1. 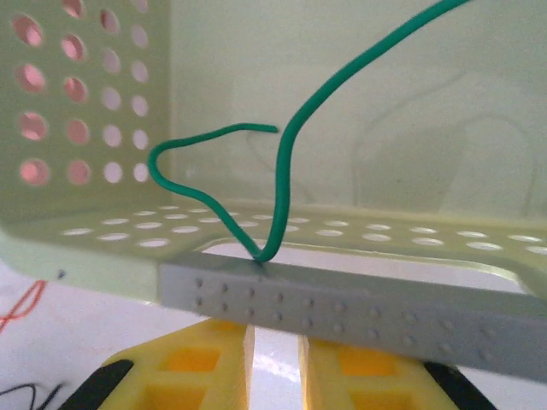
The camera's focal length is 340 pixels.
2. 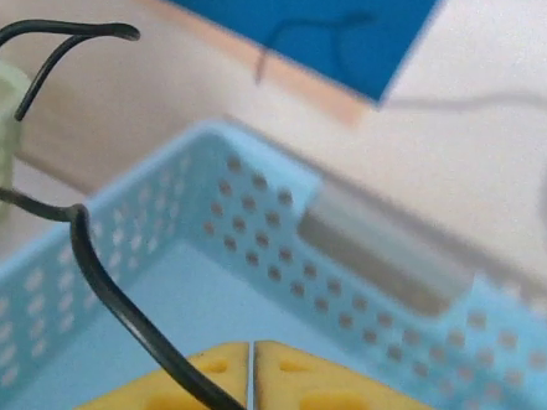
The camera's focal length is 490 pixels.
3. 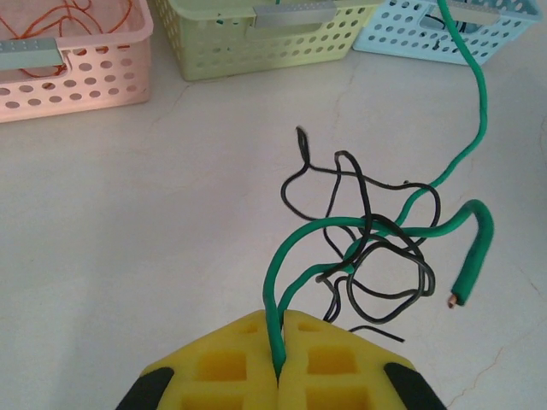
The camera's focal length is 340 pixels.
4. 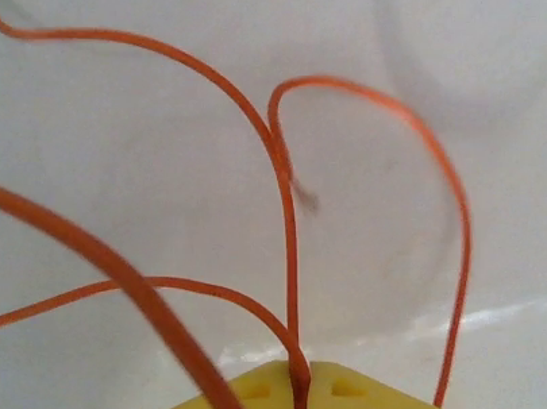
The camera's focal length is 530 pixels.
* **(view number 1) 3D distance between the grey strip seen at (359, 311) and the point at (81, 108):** 5 in.
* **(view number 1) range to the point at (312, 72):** 6 in.
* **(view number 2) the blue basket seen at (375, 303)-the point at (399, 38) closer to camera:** The point at (399, 38).
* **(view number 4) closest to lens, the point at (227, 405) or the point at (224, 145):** The point at (227, 405).
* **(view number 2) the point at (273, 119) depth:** 9 in.
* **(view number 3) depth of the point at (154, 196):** 11 in.
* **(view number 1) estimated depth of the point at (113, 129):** 6 in.
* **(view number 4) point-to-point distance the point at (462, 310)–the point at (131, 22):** 4 in.
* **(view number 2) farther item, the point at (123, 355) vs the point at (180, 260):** The point at (180, 260).
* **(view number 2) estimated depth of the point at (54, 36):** 9 in.
